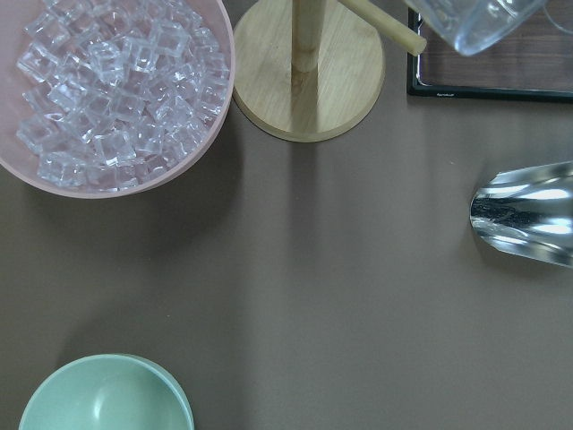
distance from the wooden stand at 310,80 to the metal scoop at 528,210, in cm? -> 22.9 centimeters
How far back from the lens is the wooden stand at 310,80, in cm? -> 38.6 centimeters
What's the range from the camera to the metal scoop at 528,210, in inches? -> 14.5 inches
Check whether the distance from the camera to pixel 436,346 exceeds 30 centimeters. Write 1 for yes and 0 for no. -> 1
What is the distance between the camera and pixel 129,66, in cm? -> 34.5 centimeters
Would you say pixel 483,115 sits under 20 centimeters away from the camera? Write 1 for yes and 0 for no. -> 0
